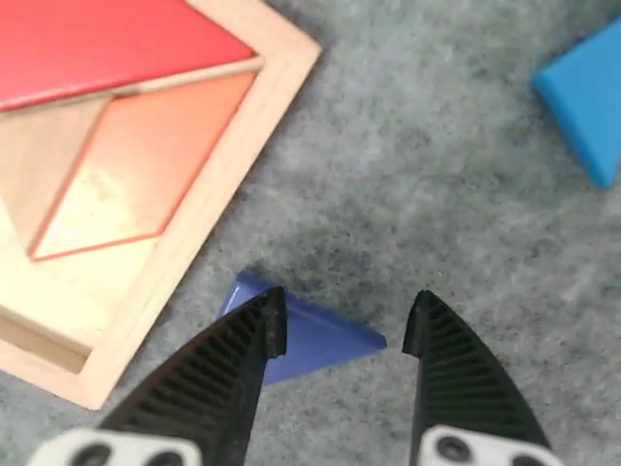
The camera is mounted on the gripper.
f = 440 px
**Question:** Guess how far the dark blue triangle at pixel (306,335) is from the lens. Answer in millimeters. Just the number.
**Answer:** 128

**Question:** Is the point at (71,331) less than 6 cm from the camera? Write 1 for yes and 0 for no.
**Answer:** 0

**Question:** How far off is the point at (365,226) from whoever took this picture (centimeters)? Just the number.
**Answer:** 12.5

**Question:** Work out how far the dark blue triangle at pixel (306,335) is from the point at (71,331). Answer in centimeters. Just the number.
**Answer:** 6.8

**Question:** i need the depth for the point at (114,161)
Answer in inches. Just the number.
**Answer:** 4.2

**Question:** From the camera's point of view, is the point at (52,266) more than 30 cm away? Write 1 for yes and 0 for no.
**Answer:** 0

